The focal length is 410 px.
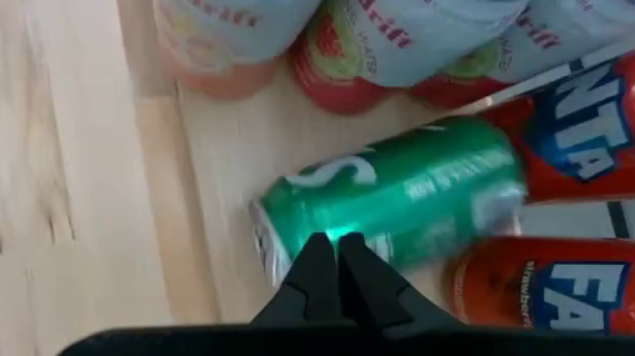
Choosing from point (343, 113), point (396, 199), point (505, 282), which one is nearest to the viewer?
point (396, 199)

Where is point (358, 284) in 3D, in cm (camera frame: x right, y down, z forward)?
(0.8, 2.0, 7.6)

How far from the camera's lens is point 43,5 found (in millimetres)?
230

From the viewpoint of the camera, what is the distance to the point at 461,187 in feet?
0.59

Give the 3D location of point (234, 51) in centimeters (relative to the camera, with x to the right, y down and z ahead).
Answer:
(-3.2, -4.9, 15.6)

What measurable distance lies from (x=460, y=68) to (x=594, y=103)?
62 mm

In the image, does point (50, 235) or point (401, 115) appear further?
point (401, 115)

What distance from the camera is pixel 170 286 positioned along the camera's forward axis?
9.17 inches

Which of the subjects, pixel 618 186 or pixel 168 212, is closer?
pixel 618 186

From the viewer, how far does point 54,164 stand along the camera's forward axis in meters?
0.22

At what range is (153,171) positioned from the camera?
0.24 metres

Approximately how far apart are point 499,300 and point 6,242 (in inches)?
10.25

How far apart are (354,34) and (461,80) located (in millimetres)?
84

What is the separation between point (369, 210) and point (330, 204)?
0.02m

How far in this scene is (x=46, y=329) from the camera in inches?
8.20

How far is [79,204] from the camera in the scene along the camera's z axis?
22.2cm

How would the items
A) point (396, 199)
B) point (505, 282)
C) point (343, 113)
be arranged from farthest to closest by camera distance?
point (343, 113) > point (505, 282) > point (396, 199)

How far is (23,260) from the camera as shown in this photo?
20.9 centimetres

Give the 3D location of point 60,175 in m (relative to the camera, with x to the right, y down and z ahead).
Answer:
(-0.146, -0.001, 0.221)

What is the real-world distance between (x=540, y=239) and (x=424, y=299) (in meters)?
0.17

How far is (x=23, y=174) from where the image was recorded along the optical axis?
215 mm

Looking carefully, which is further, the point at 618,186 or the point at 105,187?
the point at 105,187
